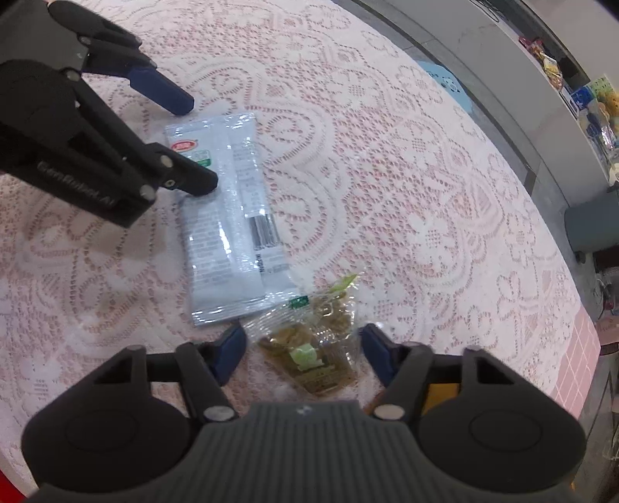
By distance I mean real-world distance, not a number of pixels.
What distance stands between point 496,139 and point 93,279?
50.78 inches

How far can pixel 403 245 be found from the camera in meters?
0.20

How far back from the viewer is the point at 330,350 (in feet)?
0.45

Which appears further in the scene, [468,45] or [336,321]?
[468,45]

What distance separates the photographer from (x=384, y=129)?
0.22 metres

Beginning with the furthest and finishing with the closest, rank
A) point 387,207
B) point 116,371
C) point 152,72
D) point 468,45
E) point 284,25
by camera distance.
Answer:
point 468,45 → point 284,25 → point 387,207 → point 152,72 → point 116,371

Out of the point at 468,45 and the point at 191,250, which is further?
the point at 468,45

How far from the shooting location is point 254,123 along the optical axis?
7.40 inches

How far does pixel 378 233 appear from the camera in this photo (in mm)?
199

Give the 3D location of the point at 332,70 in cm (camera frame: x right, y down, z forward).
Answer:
(2.3, -17.6, 22.5)

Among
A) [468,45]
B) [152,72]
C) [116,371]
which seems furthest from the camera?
[468,45]

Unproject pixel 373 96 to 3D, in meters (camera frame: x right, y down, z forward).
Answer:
(0.060, -0.150, 0.230)

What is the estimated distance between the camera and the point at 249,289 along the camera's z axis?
15.6 cm

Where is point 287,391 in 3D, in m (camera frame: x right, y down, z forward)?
(-0.012, 0.078, 0.162)

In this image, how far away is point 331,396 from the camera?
16.7 cm

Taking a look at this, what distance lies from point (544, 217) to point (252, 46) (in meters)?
1.26

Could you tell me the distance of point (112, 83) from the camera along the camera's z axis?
0.556ft

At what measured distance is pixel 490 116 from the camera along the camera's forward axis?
94.8cm

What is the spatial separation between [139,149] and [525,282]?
0.33 m

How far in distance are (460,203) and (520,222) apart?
9.9cm

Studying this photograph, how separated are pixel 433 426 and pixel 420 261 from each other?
0.17 m

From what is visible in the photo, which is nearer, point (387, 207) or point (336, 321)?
point (336, 321)

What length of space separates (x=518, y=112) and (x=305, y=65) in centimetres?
134.0
